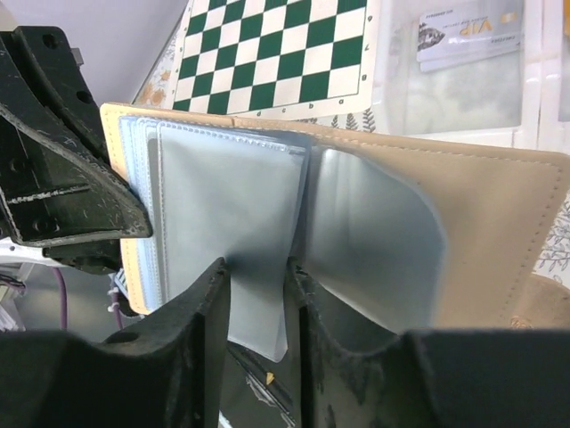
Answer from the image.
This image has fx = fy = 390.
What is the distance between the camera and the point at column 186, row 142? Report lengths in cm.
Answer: Looks like 13.7 centimetres.
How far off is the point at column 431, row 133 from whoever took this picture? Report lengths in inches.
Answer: Somewhere near 15.2 inches.
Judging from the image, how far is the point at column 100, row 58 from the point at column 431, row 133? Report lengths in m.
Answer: About 0.567 metres.
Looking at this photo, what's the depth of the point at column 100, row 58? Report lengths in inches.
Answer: Estimated at 25.5 inches.
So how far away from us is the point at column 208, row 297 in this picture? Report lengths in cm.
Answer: The camera is 10.0 centimetres from the point at column 208, row 297.
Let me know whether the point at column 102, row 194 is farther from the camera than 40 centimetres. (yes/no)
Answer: No
